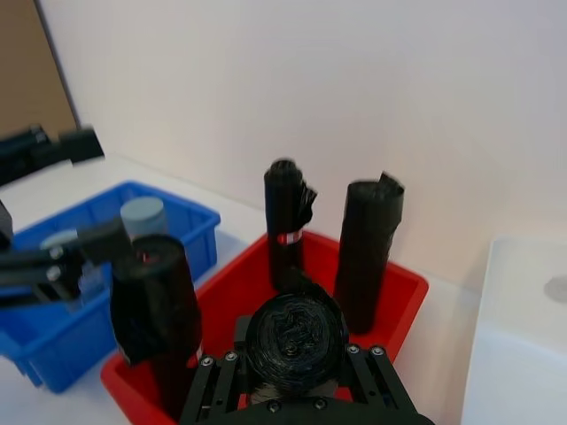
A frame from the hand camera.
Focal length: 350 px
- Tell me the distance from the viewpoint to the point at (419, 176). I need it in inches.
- Around 15.4 in
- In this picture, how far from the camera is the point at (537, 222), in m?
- Around 0.343 m
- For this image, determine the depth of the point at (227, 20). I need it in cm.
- Around 44.2 cm
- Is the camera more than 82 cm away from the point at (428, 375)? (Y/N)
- N
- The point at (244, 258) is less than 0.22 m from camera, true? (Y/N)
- N
